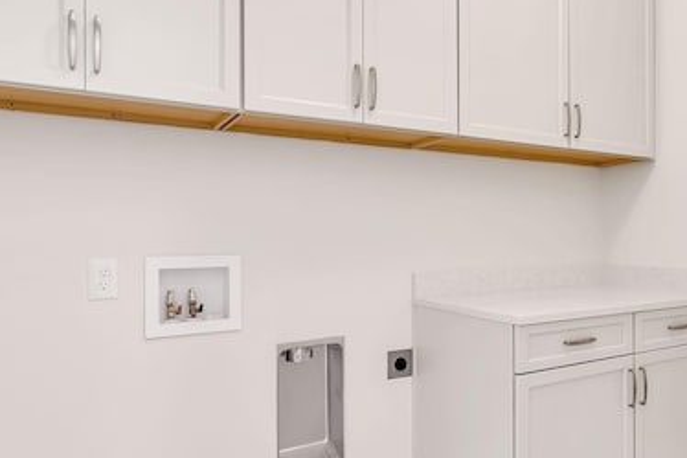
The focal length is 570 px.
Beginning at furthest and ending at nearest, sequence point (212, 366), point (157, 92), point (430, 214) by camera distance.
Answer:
1. point (430, 214)
2. point (212, 366)
3. point (157, 92)

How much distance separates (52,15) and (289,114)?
58cm

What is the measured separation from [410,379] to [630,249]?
3.94 feet

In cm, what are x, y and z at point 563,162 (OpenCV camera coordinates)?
(100, -30, 250)

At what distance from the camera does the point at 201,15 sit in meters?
1.59

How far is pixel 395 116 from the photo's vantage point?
70.8 inches

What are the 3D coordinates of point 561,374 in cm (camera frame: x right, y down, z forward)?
(69, 46, 169)

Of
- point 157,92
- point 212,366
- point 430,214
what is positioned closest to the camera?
point 157,92

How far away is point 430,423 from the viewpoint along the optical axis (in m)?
2.04

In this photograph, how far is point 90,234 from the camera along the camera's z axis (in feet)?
5.75

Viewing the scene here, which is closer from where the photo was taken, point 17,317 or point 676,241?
point 17,317

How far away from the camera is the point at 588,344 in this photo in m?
1.75

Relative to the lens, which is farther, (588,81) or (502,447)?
(588,81)

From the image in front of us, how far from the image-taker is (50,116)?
173 cm

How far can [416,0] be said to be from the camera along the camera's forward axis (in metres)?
1.83

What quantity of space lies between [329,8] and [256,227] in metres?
0.72

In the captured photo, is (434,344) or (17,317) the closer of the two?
(17,317)

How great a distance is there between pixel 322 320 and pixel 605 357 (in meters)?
0.98

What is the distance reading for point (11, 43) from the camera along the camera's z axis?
1.42 m

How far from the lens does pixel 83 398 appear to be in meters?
1.73

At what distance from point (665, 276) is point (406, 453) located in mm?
1333

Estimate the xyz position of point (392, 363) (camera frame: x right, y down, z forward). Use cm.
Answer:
(19, 51, 214)

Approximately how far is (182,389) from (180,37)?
40.4 inches
